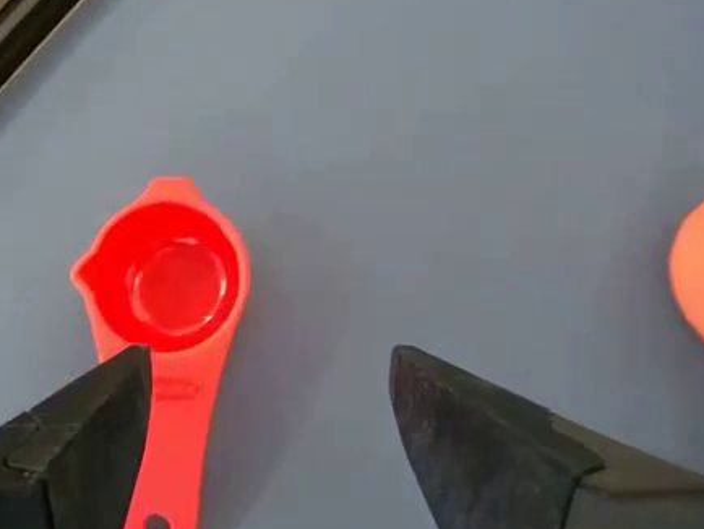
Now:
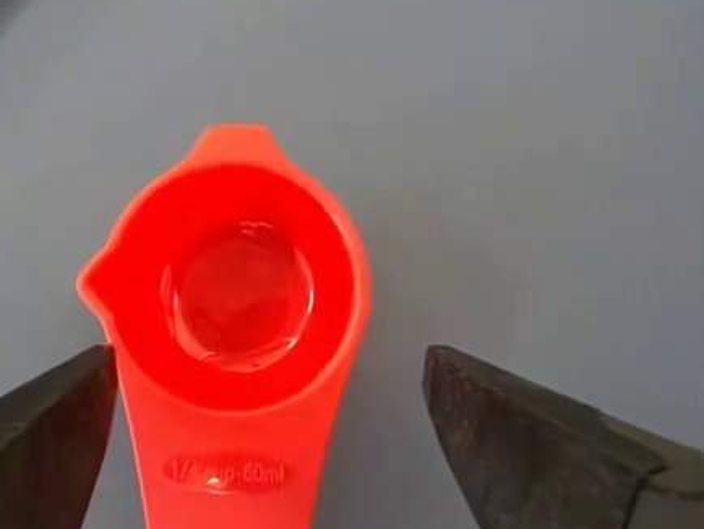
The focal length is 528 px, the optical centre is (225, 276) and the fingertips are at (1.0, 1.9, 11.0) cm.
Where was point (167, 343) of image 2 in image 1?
[129, 311]
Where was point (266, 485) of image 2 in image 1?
[182, 397]
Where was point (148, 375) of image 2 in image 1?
[114, 330]
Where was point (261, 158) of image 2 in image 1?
[186, 200]
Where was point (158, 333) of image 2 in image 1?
[122, 305]
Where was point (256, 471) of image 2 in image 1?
[177, 388]
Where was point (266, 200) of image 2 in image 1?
[190, 225]
